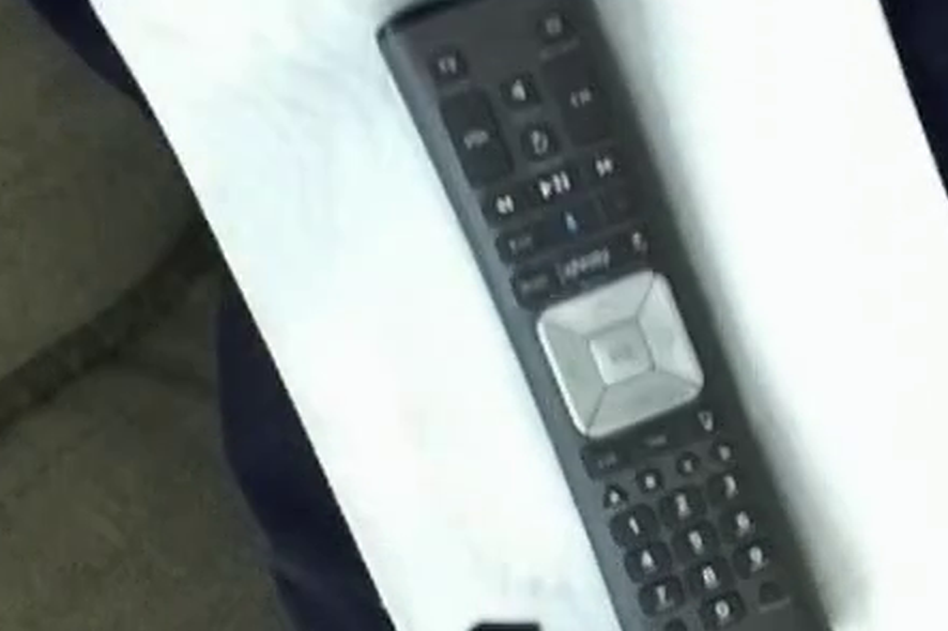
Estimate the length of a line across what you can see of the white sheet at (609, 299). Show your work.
Physical size ≈ 17.0 cm
Edges: (306, 432), (931, 158)
Size in the image = sqrt((931 - 306)^2 + (432 - 158)^2) = 682 px
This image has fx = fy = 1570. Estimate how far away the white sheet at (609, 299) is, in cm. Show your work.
Distance from the camera = focal length * physical size / size in the image = 1570 * 17.0 / 682 = 39.1 cm
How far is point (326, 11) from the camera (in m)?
0.374
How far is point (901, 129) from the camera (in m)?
0.377
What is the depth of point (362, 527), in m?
0.407
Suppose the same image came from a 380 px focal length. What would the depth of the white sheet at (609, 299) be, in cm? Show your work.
Distance from the camera = focal length * physical size / size in the image = 380 * 17.0 / 682 = 9.5 cm
